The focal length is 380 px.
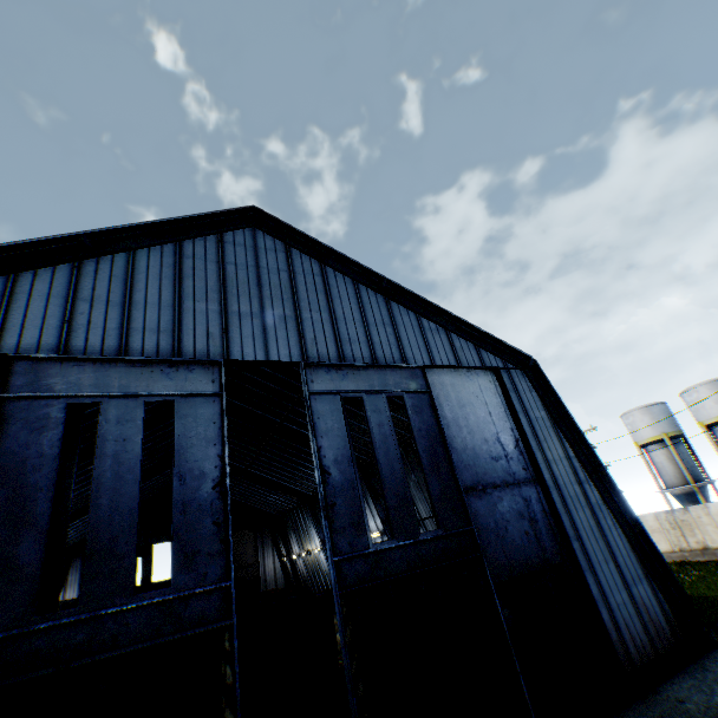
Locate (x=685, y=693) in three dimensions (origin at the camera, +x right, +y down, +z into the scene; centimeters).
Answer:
(890, 911, 1052)

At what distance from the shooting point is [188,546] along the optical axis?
8136 mm

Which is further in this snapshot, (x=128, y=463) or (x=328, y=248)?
(x=328, y=248)

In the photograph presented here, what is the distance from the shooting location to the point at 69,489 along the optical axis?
27.0 ft

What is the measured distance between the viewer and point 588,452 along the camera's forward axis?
601 inches

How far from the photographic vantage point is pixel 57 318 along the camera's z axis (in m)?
9.38

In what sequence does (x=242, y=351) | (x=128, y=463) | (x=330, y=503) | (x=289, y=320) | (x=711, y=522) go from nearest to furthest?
(x=128, y=463)
(x=330, y=503)
(x=242, y=351)
(x=289, y=320)
(x=711, y=522)

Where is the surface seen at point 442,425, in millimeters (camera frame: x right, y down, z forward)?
(2792, 2220, 12701)

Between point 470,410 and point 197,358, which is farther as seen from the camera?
point 470,410

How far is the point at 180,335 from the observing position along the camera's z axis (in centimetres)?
1054

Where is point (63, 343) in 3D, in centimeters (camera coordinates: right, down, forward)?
(-726, -40, 916)

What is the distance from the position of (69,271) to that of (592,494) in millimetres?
18797

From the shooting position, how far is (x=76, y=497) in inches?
1100

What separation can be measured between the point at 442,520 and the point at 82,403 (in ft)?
32.3

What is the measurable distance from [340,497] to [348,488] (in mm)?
356

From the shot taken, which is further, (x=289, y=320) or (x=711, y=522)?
(x=711, y=522)

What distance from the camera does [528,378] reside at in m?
16.2

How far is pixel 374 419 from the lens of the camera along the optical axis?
11751mm

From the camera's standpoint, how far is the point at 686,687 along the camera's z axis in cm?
1080

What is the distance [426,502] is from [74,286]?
2151 centimetres

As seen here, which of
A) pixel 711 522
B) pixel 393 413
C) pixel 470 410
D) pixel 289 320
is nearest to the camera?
pixel 289 320

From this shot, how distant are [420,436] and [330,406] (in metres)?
3.18

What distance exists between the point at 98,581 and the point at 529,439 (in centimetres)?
1366
